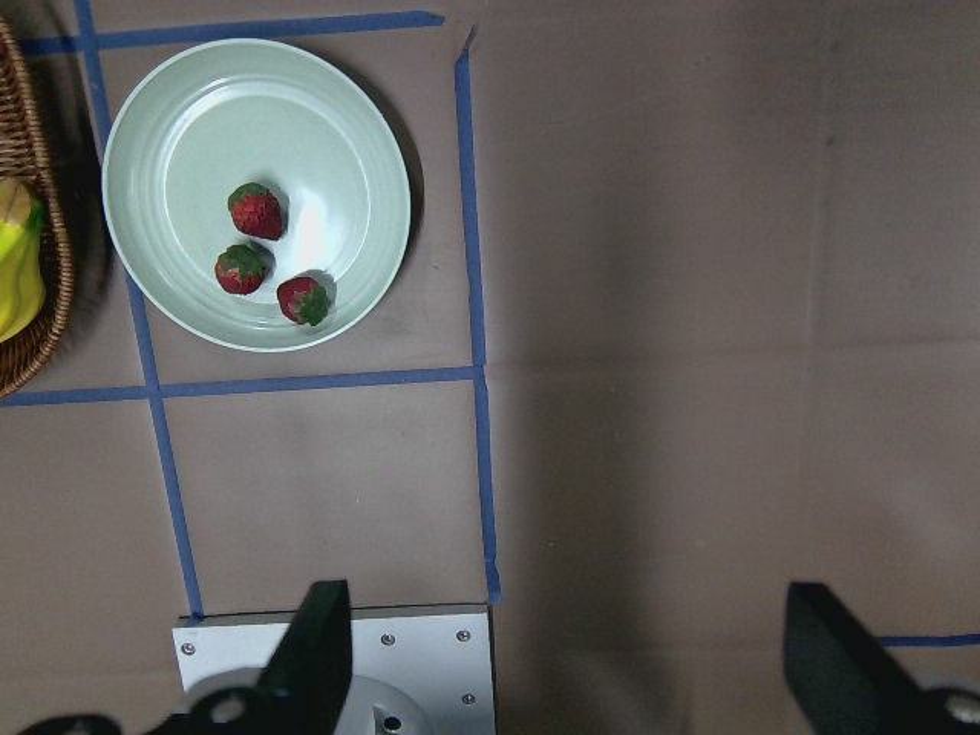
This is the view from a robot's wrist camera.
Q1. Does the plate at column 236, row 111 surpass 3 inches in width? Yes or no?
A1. Yes.

